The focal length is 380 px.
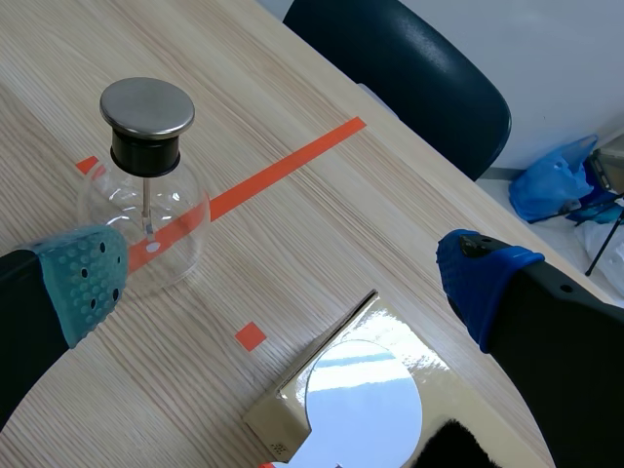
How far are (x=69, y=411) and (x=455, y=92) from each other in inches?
23.30

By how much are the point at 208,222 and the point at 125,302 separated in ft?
0.30

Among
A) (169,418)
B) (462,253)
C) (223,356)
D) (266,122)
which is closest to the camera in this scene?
(462,253)

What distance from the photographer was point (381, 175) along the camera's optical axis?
47.8 cm

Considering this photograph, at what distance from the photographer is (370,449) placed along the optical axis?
19.6 cm

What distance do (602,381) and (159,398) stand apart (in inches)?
11.01

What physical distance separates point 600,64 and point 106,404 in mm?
1680

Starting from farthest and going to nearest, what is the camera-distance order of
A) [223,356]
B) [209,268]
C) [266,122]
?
[266,122], [209,268], [223,356]

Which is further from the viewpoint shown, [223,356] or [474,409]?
[223,356]

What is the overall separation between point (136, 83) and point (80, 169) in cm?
17.6

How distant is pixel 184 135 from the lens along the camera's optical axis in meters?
0.41

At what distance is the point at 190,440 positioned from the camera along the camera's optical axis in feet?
0.86

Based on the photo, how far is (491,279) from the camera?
8.9 centimetres

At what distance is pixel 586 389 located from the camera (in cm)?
6.6

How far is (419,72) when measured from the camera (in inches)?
23.29

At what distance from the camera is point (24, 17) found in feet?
1.41

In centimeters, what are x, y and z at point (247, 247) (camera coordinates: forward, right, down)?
(36.1, -6.7, 1.4)

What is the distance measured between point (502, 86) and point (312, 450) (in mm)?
1395

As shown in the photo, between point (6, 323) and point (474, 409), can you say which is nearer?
point (6, 323)

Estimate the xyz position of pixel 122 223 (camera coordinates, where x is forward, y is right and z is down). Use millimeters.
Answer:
(250, -129, -5)

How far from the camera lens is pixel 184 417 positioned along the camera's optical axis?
0.884 feet

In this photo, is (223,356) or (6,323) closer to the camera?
(6,323)

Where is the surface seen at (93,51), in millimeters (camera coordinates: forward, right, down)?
(436, -261, -209)
